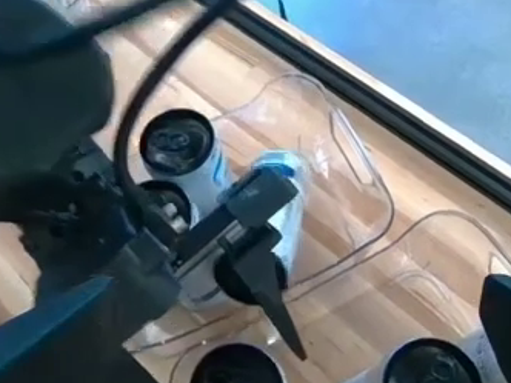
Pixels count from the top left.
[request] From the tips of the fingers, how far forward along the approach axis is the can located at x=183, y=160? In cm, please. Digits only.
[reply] 23.7
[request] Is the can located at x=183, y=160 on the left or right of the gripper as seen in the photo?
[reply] left
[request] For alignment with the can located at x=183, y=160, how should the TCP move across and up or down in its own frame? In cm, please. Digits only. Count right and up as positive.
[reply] [-6.3, -3.4]
